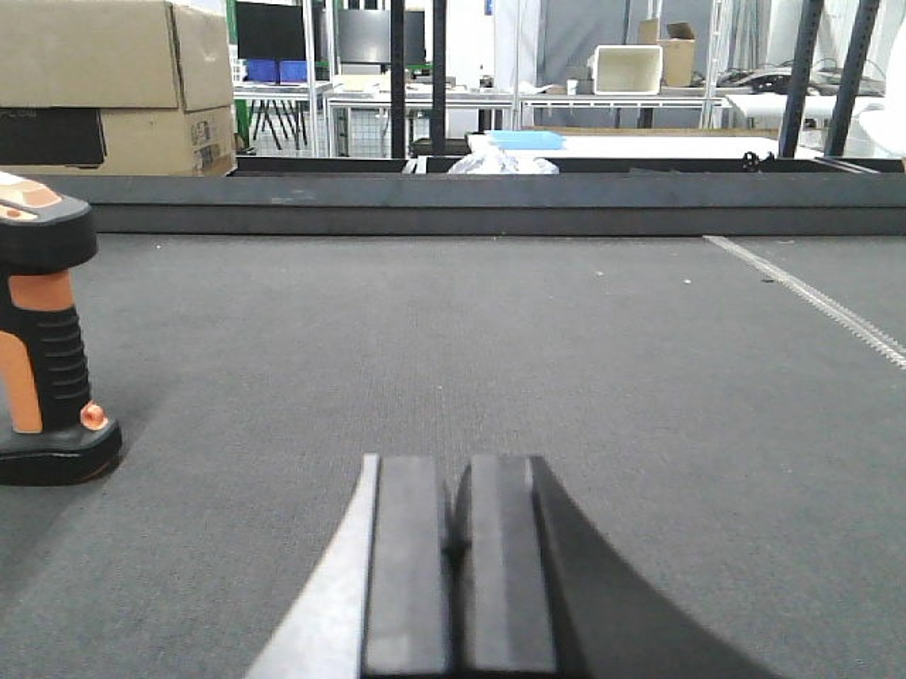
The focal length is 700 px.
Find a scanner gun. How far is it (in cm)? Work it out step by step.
Location: (50, 355)
Endpoints: (61, 194), (61, 484)
Size in the image = 484 - 194 = 290 px
Actual size ≈ 16.2 cm
Distance from the camera = focal length · actual size / size in the image = 700 · 16.2 / 290 = 39.1 cm
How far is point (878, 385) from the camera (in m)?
0.53
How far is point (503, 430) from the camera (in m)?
0.46
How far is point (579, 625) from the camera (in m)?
0.07
